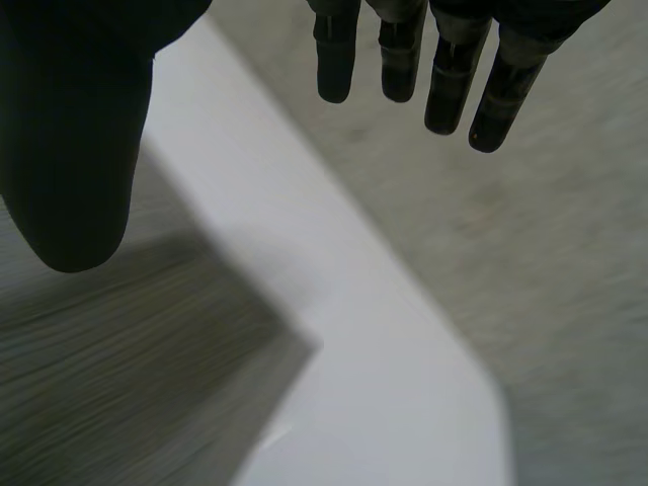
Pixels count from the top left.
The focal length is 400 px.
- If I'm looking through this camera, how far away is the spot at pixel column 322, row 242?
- Around 46.3 cm
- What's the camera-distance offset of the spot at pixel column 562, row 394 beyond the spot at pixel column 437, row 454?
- Around 21.2 cm
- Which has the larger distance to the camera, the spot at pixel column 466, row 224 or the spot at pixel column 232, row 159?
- The spot at pixel column 466, row 224
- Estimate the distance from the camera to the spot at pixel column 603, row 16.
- Around 45.9 cm
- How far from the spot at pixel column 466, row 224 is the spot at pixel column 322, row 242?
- Around 23.1 cm
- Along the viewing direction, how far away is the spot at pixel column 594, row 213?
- Around 50.8 cm
